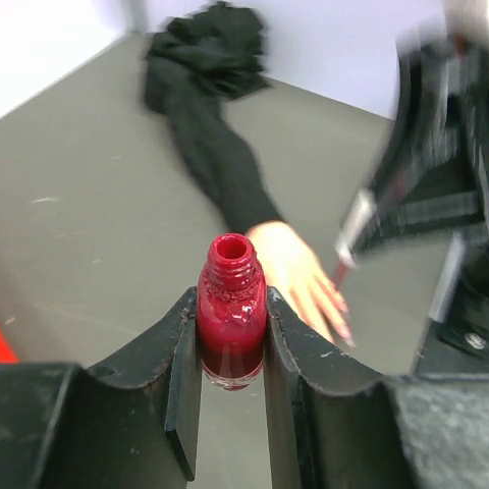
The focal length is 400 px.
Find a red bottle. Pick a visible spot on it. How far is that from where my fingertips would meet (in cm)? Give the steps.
Where the fingertips would meet: pixel (232, 296), depth: about 14.9 cm
Red bottle: pixel (232, 310), depth: about 10.5 cm
Ahead = object depth - fingertip depth = 10.5 - 14.9 = -4.4 cm
Right of the fingertips: about 0.0 cm
Down from the fingertips: about -0.2 cm
Distance = sqrt(ahead^2 + right^2 + down^2) = sqrt((-4.4)^2 + 0.0^2 + (-0.2)^2) = 4.4 cm
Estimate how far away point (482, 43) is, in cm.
17.5
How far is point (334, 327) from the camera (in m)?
0.425
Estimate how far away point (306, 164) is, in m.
0.598
